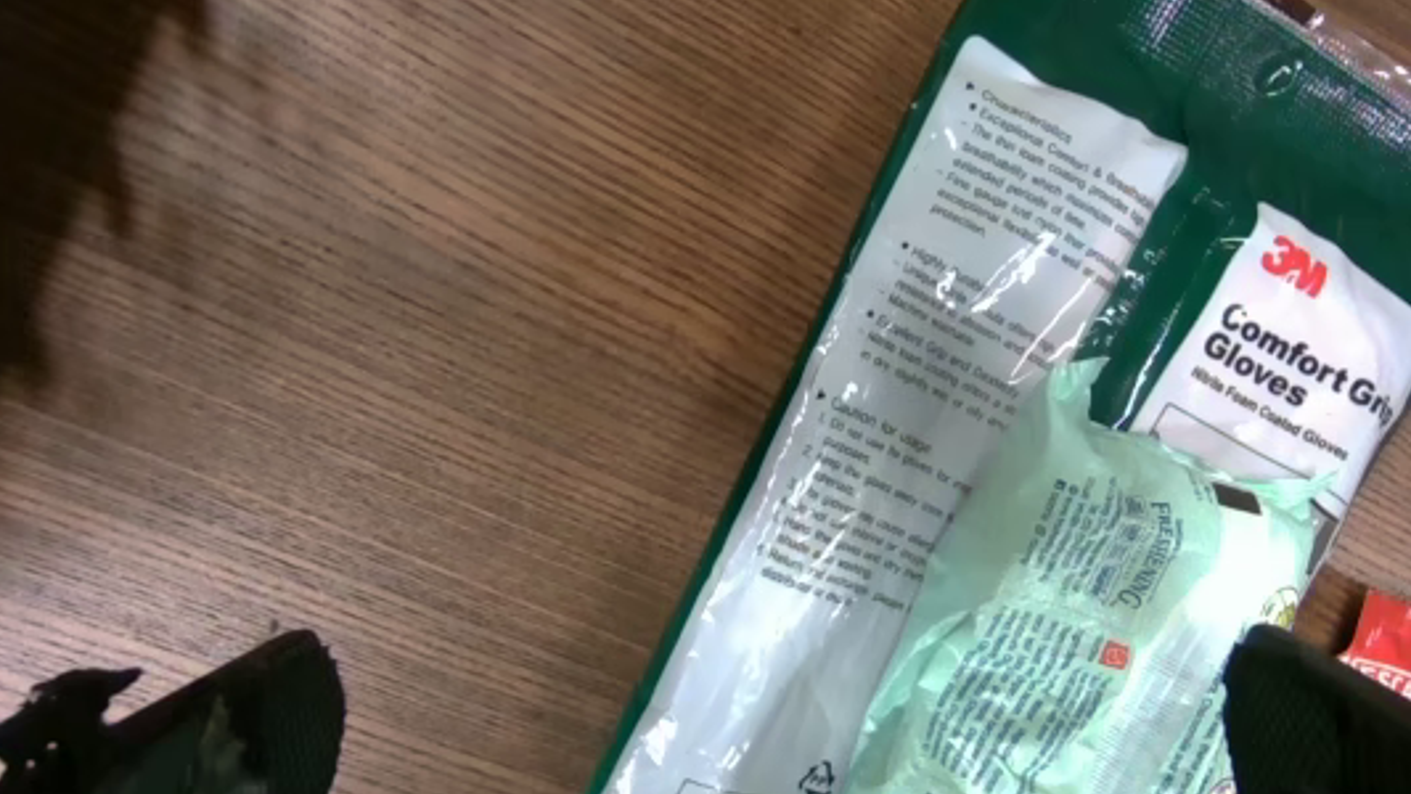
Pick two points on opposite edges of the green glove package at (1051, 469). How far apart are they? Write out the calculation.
Physical span ~ 10.8 cm
Opposite edges: (803, 351), (1300, 588)
Span in the image = sqrt((1300 - 803)**2 + (588 - 351)**2) = 551 px
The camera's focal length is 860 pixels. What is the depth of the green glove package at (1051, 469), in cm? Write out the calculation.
Depth = focal length * physical span / span in the image = 860 * 10.8 / 551 = 16.9 cm
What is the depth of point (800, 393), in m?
0.180
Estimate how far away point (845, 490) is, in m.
0.183
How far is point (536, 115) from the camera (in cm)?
17.0
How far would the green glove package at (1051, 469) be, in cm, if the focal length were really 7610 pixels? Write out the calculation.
Depth = focal length * physical span / span in the image = 7610 * 10.8 / 551 = 149.2 cm
